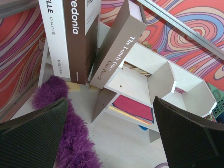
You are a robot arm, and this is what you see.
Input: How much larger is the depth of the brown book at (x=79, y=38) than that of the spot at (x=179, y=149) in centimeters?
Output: 18.9 centimetres.
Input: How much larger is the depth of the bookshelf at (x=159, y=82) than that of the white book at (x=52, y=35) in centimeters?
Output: 21.2 centimetres.
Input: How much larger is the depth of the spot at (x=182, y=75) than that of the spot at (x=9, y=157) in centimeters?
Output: 47.3 centimetres.
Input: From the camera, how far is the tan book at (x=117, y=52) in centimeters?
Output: 32.1 centimetres.
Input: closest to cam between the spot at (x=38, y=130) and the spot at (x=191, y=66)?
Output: The spot at (x=38, y=130).
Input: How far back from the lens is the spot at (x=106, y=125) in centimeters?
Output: 63.6 centimetres.
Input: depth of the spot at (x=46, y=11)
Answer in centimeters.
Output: 25.1 centimetres.
